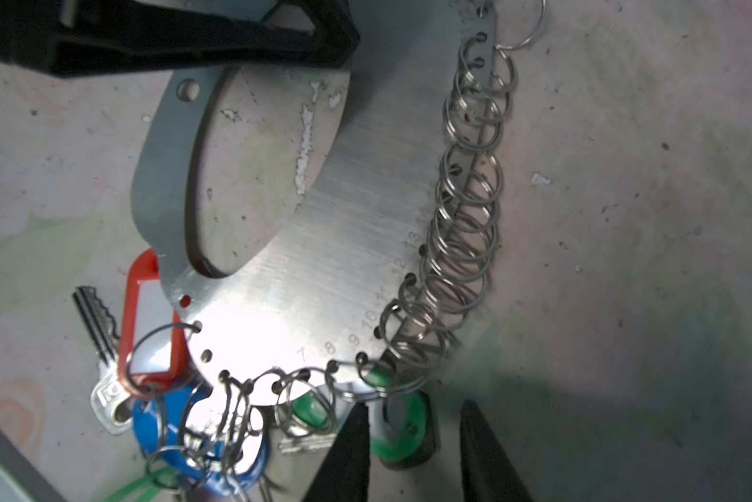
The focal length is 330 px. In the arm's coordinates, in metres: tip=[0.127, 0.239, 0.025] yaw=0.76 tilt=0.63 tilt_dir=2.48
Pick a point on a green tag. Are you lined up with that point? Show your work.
Green tag: pixel (400, 425)
Going straight down, the gripper lands at: (411, 402)
Error right in the picture ≈ -0.004 m
Error up in the picture ≈ -0.007 m
Picture right, in the arm's axes = (cos(yaw), sin(yaw)) = (cos(0.76), sin(0.76)) = (0.725, 0.689)
Picture up, in the arm's axes = (-sin(yaw), cos(yaw)) = (-0.689, 0.725)
Move = error right × picture right + error up × picture up = -0.004 × (0.725, 0.689) + (-0.007) × (-0.689, 0.725) = (0.002, -0.008) m
New position = tip + move = (0.127, 0.239) + (0.002, -0.008) = (0.129, 0.231) m
Distance to move = √(0.002² + (-0.008)²) = 0.008 m
Lined up (within 0.02 m)? 0.008 < 0.02, so yes
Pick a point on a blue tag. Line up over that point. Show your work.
Blue tag: pixel (200, 430)
Going straight down, the gripper lands at: (411, 402)
Error right in the picture ≈ -0.071 m
Error up in the picture ≈ -0.009 m
Picture right, in the arm's axes = (cos(yaw), sin(yaw)) = (cos(0.76), sin(0.76)) = (0.725, 0.689)
Picture up, in the arm's axes = (-sin(yaw), cos(yaw)) = (-0.689, 0.725)
Move = error right × picture right + error up × picture up = -0.071 × (0.725, 0.689) + (-0.009) × (-0.689, 0.725) = (-0.045, -0.055) m
New position = tip + move = (0.127, 0.239) + (-0.045, -0.055) = (0.082, 0.184) m
Distance to move = √((-0.045)² + (-0.055)²) = 0.071 m
Lined up before moving (within 0.02 m)? 0.071 ≥ 0.02, so no
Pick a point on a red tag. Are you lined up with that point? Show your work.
Red tag: pixel (150, 325)
Going straight down, the gripper lands at: (411, 402)
Error right in the picture ≈ -0.093 m
Error up in the picture ≈ 0.023 m
Picture right, in the arm's axes = (cos(yaw), sin(yaw)) = (cos(0.76), sin(0.76)) = (0.725, 0.689)
Picture up, in the arm's axes = (-sin(yaw), cos(yaw)) = (-0.689, 0.725)
Move = error right × picture right + error up × picture up = -0.093 × (0.725, 0.689) + 0.023 × (-0.689, 0.725) = (-0.083, -0.047) m
New position = tip + move = (0.127, 0.239) + (-0.083, -0.047) = (0.044, 0.192) m
Distance to move = √((-0.083)² + (-0.047)²) = 0.095 m
Lined up (within 0.02 m)? 0.095 ≥ 0.02, so no
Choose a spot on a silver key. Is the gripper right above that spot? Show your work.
Silver key: pixel (100, 340)
Going straight down, the gripper lands at: (411, 402)
Error right in the picture ≈ -0.114 m
Error up in the picture ≈ 0.018 m
Picture right, in the arm's axes = (cos(yaw), sin(yaw)) = (cos(0.76), sin(0.76)) = (0.725, 0.689)
Picture up, in the arm's axes = (-sin(yaw), cos(yaw)) = (-0.689, 0.725)
Move = error right × picture right + error up × picture up = -0.114 × (0.725, 0.689) + 0.018 × (-0.689, 0.725) = (-0.095, -0.065) m
New position = tip + move = (0.127, 0.239) + (-0.095, -0.065) = (0.032, 0.174) m
Distance to move = √((-0.095)² + (-0.065)²) = 0.115 m
Lined up (within 0.02 m)? 0.115 ≥ 0.02, so no
